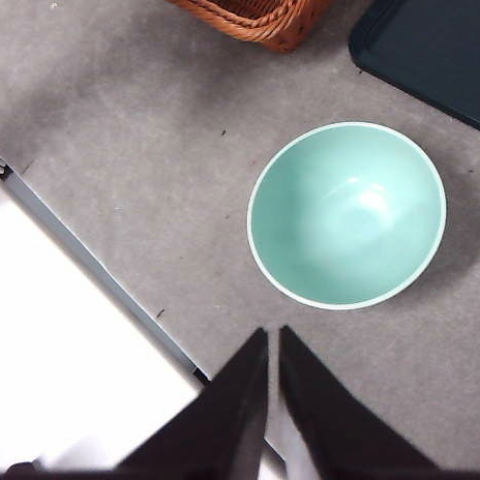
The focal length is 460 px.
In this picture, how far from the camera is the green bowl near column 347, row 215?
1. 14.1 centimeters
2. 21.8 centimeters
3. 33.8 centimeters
3
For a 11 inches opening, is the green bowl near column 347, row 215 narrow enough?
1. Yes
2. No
1
